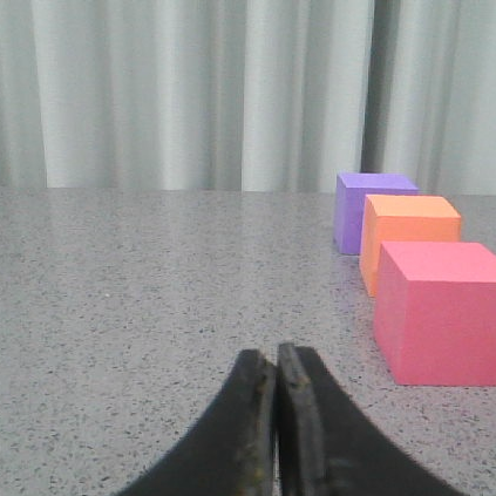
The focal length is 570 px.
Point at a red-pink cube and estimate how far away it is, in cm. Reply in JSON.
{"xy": [449, 304], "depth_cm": 28.9}
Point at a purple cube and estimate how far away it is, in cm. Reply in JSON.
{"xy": [352, 184], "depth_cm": 48.9}
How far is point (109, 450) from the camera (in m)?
0.25
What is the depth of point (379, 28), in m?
0.68
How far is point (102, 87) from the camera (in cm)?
69.1
